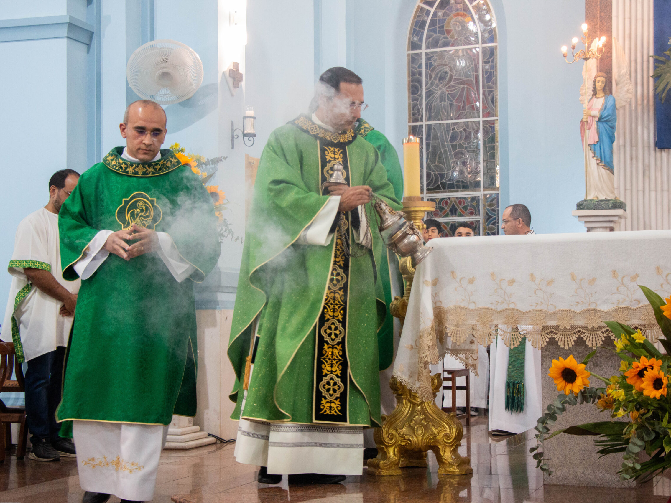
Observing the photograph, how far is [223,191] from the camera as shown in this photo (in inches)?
210

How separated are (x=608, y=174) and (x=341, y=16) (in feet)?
12.4

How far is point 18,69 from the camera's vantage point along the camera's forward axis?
571 centimetres

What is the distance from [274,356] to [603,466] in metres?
1.44

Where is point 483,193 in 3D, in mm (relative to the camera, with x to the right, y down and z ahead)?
(1887, -735, 9700)

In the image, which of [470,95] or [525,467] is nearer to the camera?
[525,467]

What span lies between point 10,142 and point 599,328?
4477 mm

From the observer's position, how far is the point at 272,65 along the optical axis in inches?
237

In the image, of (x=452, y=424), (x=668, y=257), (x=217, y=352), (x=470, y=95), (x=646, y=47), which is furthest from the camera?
(x=470, y=95)

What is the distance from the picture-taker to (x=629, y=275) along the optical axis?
2.95m

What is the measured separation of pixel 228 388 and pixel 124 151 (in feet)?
7.39

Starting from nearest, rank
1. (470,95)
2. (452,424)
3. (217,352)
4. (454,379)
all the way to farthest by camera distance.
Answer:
(452,424)
(217,352)
(454,379)
(470,95)

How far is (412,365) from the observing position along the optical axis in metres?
3.28

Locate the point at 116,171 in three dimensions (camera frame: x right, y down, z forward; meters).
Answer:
(-0.93, -0.34, 3.25)

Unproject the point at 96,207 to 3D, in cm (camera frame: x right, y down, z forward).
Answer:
(-101, -19, 326)

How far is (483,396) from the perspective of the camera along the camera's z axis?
6.99 m

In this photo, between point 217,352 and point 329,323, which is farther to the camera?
point 217,352

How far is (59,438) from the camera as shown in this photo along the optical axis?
4674mm

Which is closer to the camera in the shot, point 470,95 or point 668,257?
point 668,257

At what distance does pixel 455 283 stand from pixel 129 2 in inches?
167

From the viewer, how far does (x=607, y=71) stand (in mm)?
7913

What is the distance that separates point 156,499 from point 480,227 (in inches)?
278

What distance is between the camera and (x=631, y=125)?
791 centimetres
